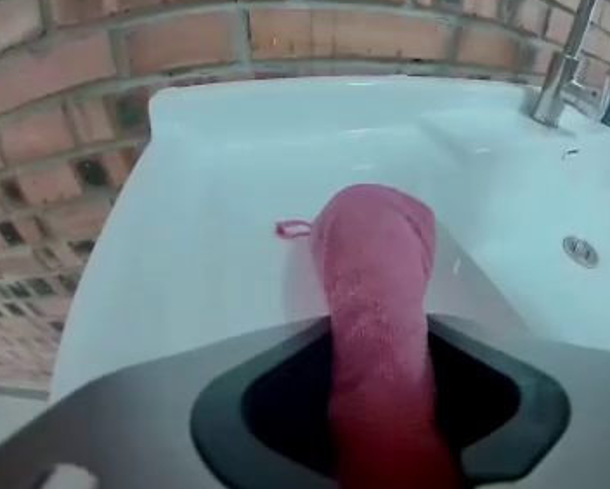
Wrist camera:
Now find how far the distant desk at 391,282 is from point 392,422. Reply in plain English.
I can't answer that: there isn't a distant desk in the photo.
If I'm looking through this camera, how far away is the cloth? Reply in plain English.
Maybe 91 mm.
